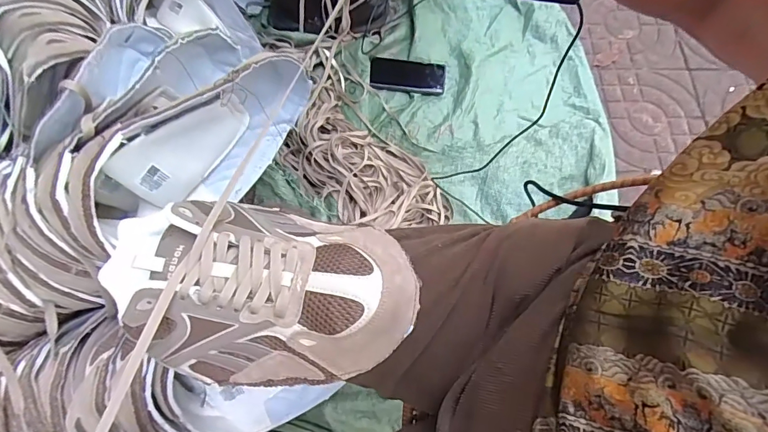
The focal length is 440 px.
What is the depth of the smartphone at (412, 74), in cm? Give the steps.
Opposite edges: (369, 71), (445, 81)
True size across the line of sight ≈ 16.4 cm
Size in pixels = sqrt((445 - 369)^2 + (81 - 71)^2) = 77 px
Distance from the camera = focal length * true size / size in pixels = 440 * 16.4 / 77 = 93.7 cm
